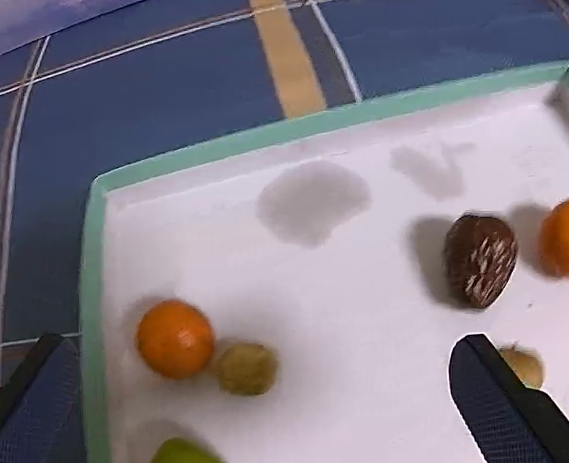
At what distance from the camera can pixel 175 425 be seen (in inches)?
8.32

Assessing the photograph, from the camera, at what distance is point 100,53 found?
0.358 m

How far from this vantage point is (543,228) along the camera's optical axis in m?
0.212

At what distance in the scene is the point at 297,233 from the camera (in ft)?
0.827

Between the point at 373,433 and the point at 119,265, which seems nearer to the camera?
the point at 373,433

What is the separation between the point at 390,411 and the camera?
0.663 ft

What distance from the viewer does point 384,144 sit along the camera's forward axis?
271 mm

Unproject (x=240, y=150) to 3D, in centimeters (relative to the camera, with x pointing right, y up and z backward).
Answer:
(-2.4, 4.4, -26.1)

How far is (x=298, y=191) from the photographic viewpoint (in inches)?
10.40

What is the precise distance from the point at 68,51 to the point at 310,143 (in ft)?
0.819

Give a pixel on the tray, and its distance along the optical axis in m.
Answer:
[97, 262], 0.237 m

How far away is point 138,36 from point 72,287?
0.710 feet

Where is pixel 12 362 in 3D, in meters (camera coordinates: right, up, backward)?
(-0.154, -0.077, -0.239)

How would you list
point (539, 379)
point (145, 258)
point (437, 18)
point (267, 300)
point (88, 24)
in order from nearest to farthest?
point (539, 379) < point (267, 300) < point (145, 258) < point (437, 18) < point (88, 24)

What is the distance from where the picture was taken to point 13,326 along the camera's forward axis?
0.250 metres

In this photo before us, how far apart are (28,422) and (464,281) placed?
0.179m

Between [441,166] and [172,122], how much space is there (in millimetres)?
168
